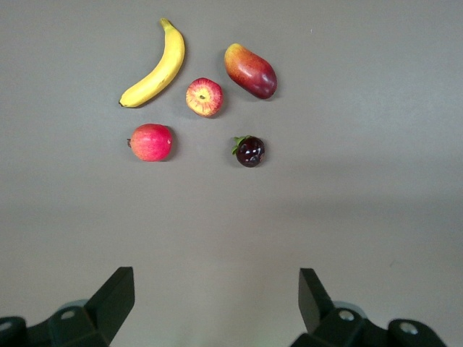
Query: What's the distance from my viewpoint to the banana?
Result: About 54.6 cm
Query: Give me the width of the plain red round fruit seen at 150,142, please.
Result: About 8.3 cm
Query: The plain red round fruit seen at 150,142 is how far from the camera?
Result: About 53.0 cm
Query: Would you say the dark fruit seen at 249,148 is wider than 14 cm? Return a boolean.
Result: False
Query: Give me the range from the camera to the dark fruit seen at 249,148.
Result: About 54.2 cm
